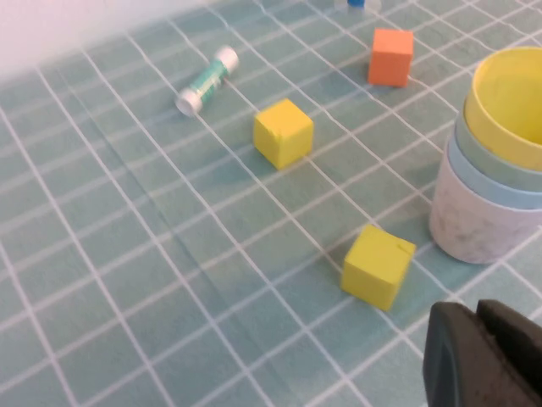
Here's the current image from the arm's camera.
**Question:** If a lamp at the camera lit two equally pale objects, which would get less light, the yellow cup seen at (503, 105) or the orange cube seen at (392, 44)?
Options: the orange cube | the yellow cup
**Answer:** the orange cube

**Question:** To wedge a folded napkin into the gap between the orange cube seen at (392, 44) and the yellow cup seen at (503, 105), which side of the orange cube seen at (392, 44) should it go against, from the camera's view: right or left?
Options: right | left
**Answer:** right

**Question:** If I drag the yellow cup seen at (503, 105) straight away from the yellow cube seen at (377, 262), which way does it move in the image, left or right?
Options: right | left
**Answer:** right

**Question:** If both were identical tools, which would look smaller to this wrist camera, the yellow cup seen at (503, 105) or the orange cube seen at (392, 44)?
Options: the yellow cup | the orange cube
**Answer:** the orange cube

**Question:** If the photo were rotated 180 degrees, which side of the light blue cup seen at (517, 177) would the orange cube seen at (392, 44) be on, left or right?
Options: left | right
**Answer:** right

